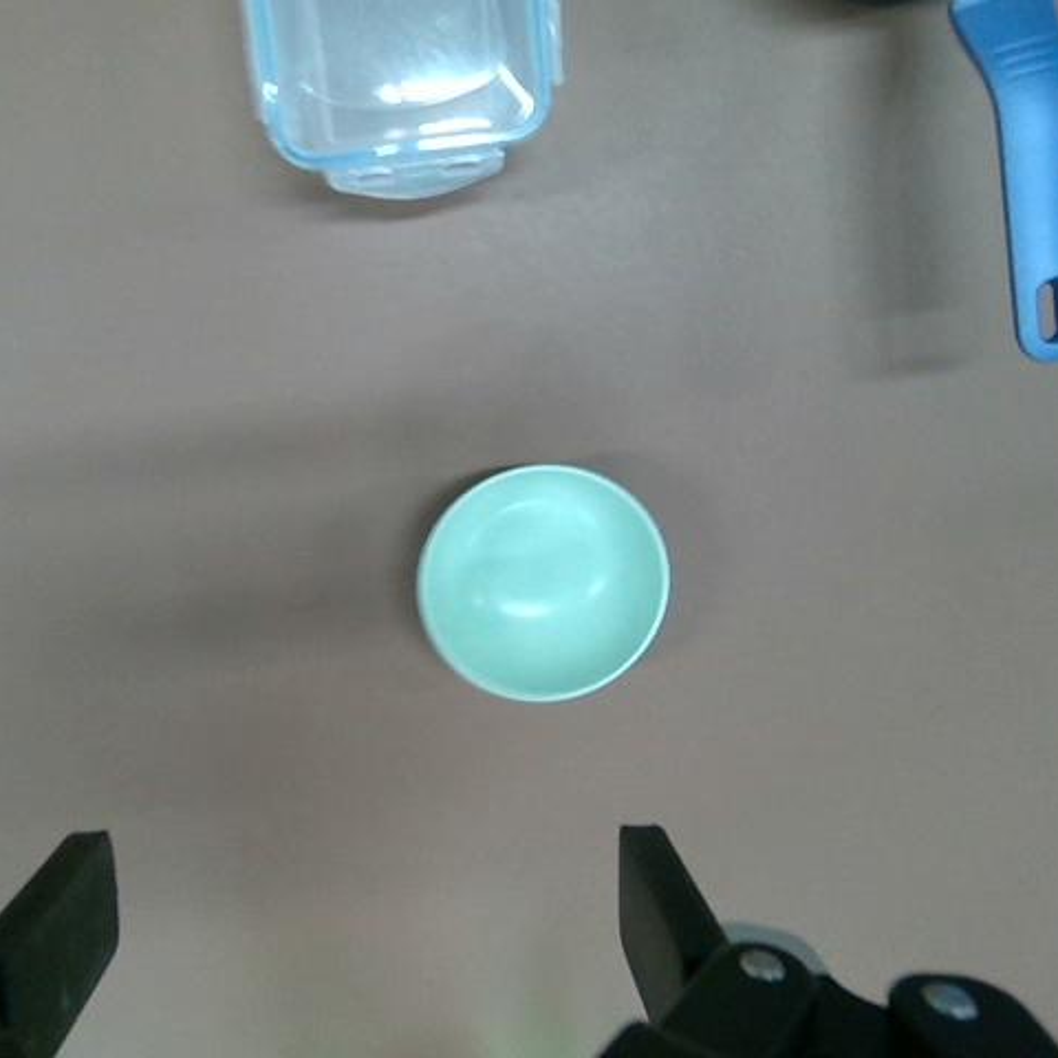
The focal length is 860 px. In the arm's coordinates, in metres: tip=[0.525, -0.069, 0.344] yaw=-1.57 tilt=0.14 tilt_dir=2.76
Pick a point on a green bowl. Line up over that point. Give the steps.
Green bowl: pixel (543, 571)
Where the gripper would land: (430, 488)
Error right in the picture ≈ 0.067 m
Error up in the picture ≈ -0.049 m
Picture right, in the arm's axes = (cos(yaw), sin(yaw)) = (cos(-1.57), sin(-1.57)) = (0.001, -1.000)
Picture up, in the arm's axes = (-sin(yaw), cos(yaw)) = (1.000, 0.001)
Move = error right · picture right + error up · picture up = 0.067 · (0.001, -1.000) + (-0.049) · (1.000, 0.001) = (-0.049, -0.067) m
Goal = tip + move = (0.525, -0.069) + (-0.049, -0.067) = (0.476, -0.136) m
Length of the move = √((-0.049)² + (-0.067)²) = 0.083 m
Already lined up (within 0.02 m)? 0.083 ≥ 0.02, so no
